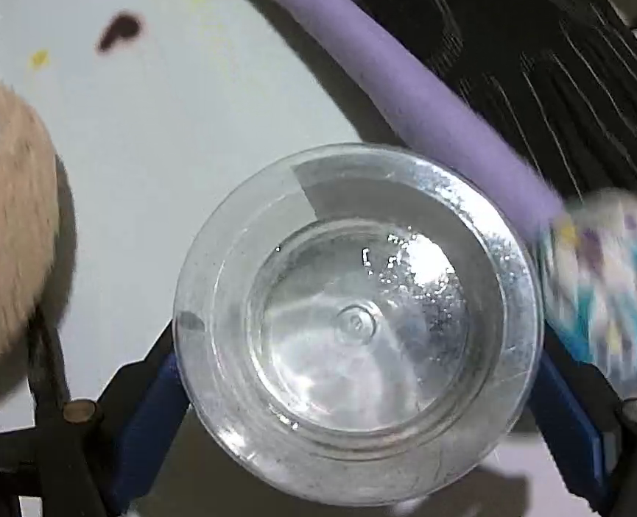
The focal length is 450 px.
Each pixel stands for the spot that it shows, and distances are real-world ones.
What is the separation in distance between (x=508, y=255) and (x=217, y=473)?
141mm

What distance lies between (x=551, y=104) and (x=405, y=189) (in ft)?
0.350

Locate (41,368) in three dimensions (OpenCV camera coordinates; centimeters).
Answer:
(-12.5, 5.3, 17.3)

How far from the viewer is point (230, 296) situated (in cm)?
10.3

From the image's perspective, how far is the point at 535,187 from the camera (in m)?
0.138

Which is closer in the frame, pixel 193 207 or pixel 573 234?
pixel 573 234

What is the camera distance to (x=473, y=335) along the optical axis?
0.097m

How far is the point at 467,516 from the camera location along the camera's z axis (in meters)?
0.154

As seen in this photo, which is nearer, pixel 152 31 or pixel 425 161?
pixel 425 161

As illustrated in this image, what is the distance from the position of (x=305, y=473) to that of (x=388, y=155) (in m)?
0.075

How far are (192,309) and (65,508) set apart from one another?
0.055 m

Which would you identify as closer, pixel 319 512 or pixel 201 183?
pixel 319 512

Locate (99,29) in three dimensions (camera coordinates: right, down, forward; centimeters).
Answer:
(-13.4, -13.0, 22.2)

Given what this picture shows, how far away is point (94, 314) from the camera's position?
0.610 feet

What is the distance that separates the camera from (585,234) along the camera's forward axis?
11.1 cm

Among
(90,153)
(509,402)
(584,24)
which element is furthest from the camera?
(90,153)

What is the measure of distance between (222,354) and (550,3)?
197 millimetres

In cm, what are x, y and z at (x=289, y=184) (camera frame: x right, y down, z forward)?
(-0.7, -1.8, 10.7)

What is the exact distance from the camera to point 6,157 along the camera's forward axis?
0.143 m

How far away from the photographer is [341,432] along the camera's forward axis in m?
0.096

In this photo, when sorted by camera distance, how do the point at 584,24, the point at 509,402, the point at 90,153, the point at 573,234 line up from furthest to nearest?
the point at 90,153
the point at 584,24
the point at 573,234
the point at 509,402

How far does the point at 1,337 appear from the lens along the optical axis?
146 millimetres

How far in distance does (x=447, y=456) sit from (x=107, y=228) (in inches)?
6.77
